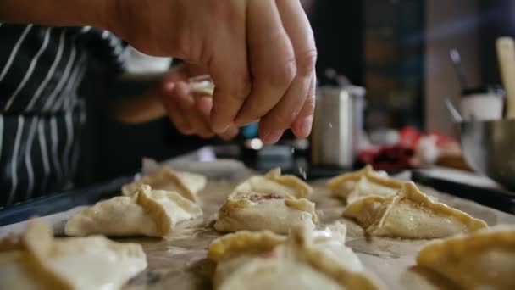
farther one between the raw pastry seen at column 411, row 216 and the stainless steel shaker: the stainless steel shaker
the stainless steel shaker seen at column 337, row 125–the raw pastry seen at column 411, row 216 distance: 37.0 centimetres
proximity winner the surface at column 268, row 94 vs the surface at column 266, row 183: the surface at column 268, row 94
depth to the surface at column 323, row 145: 79.8 centimetres
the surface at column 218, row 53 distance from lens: 37.4 centimetres
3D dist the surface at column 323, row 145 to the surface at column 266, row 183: 22.3 centimetres
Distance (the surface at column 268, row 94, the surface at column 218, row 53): 4.3 centimetres
